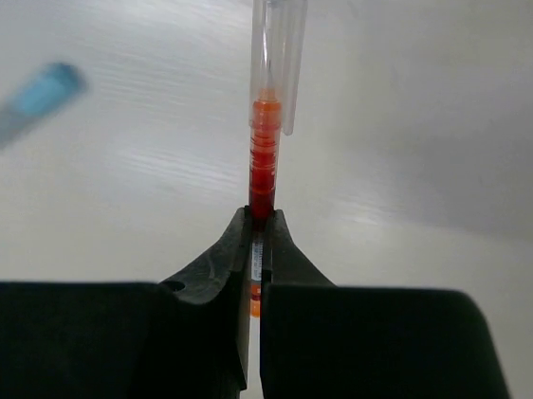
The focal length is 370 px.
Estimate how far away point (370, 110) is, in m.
0.236
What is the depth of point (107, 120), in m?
0.270
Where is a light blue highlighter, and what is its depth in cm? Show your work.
Location: (57, 85)
Edge pixels: (15, 93), (35, 122)
Apparent span = sqrt((35 - 15)**2 + (122 - 93)**2) = 35 px
Physical span ~ 2.4 cm
Distance = focal length * physical span / apparent span = 370 * 2.4 / 35 = 25.4 cm
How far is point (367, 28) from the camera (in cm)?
21.7
